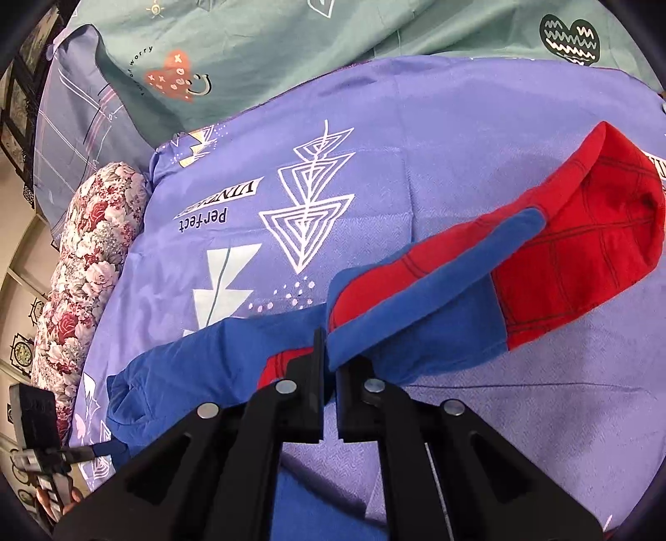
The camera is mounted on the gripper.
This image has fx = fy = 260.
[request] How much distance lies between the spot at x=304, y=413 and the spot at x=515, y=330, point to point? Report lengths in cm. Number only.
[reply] 13.1
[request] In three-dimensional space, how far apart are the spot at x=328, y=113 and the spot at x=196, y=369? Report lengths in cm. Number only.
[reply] 34.9
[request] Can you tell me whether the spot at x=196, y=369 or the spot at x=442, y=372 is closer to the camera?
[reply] spot at x=442, y=372
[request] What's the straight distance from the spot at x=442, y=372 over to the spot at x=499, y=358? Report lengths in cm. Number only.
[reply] 3.8
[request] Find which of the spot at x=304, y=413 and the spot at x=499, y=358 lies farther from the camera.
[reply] spot at x=499, y=358
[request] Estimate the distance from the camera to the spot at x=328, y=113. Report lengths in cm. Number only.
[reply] 30.8
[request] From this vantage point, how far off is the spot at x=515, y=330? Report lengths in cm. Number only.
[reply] 12.2
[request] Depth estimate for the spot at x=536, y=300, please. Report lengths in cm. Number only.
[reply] 11.7
